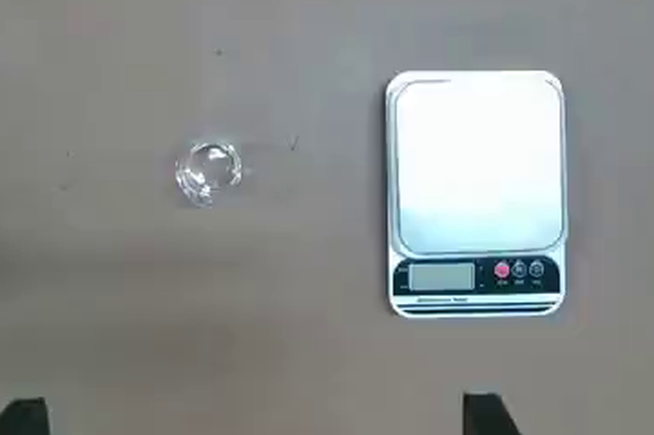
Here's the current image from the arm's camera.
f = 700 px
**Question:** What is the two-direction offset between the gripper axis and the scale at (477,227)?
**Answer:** 15.0 centimeters to the right, 5.3 centimeters down

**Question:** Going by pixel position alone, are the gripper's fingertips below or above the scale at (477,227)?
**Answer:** below

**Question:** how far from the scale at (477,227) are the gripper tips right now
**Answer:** 44.0 centimeters

